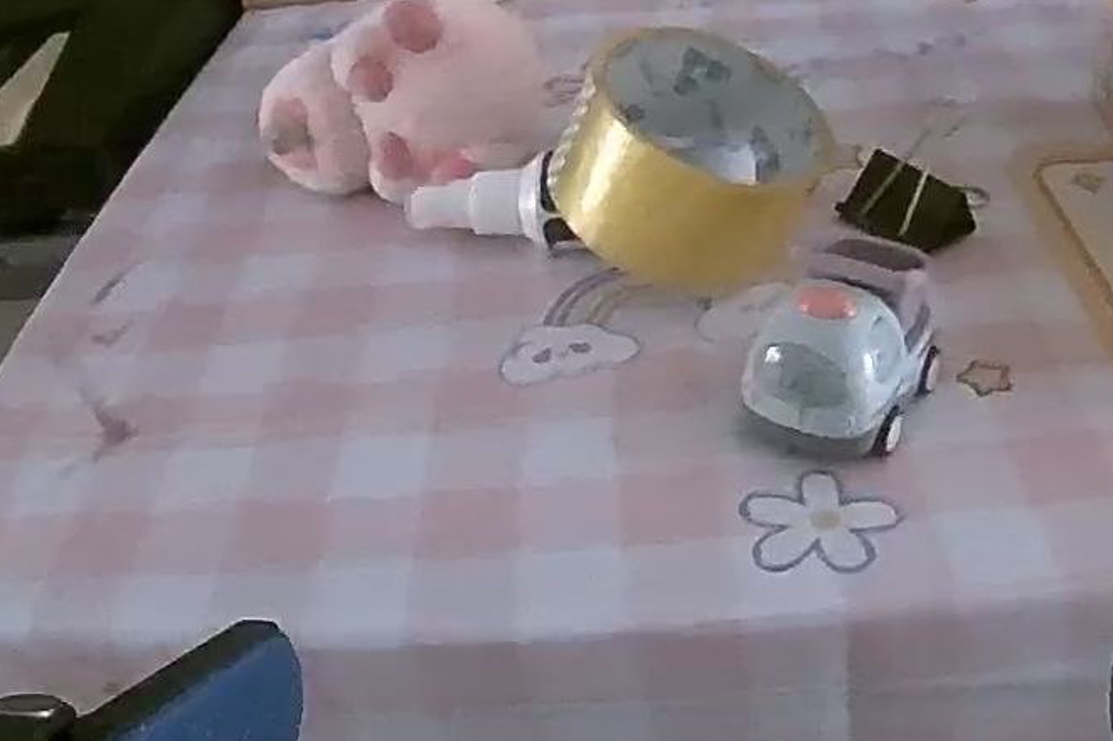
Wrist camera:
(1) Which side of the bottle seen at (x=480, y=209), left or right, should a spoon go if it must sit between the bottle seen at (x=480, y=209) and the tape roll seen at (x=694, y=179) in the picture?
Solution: right
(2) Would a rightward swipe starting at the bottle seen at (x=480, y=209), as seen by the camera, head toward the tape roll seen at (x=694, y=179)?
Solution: yes
